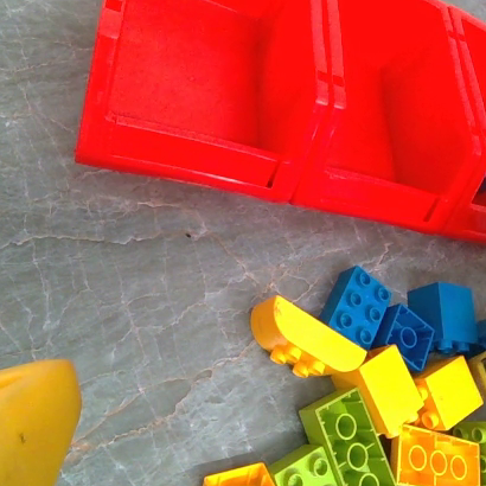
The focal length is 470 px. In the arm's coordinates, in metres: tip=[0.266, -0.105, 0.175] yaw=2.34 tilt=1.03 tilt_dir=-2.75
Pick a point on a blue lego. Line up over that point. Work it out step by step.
Blue lego: at (355, 308)
Spot straight below the gripper: (125, 416)
Error right in the picture ≈ 0.123 m
Error up in the picture ≈ 0.064 m
Picture right, in the arm's axes = (cos(yaw), sin(yaw)) = (cos(2.34), sin(2.34)) = (-0.696, 0.718)
Picture up, in the arm's axes = (-sin(yaw), cos(yaw)) = (-0.718, -0.696)
Move = error right · picture right + error up · picture up = 0.123 · (-0.696, 0.718) + 0.064 · (-0.718, -0.696) = (-0.132, 0.044) m
New position = tip + move = (0.266, -0.105) + (-0.132, 0.044) = (0.134, -0.061) m
Distance to move = √((-0.132)² + 0.044²) = 0.139 m
Lined up before the move (within 0.02 m)? 0.139 ≥ 0.02, so no
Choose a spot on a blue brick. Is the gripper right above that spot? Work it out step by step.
Blue brick: at (402, 328)
Spot straight below the gripper: (125, 416)
Error right in the picture ≈ 0.157 m
Error up in the picture ≈ 0.054 m
Picture right, in the arm's axes = (cos(yaw), sin(yaw)) = (cos(2.34), sin(2.34)) = (-0.696, 0.718)
Picture up, in the arm's axes = (-sin(yaw), cos(yaw)) = (-0.718, -0.696)
Move = error right · picture right + error up · picture up = 0.157 · (-0.696, 0.718) + 0.054 · (-0.718, -0.696) = (-0.148, 0.075) m
New position = tip + move = (0.266, -0.105) + (-0.148, 0.075) = (0.118, -0.030) m
Distance to move = √((-0.148)² + 0.075²) = 0.166 m
Lined up (within 0.02 m)? 0.166 ≥ 0.02, so no
